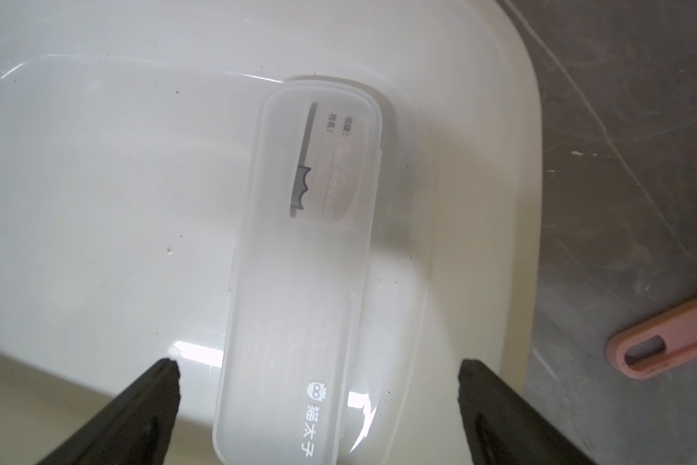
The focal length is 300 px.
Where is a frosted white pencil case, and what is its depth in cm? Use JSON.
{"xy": [303, 259], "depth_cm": 17.3}
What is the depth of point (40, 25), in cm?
19.1
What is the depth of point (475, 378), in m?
0.088
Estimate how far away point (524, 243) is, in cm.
10.3
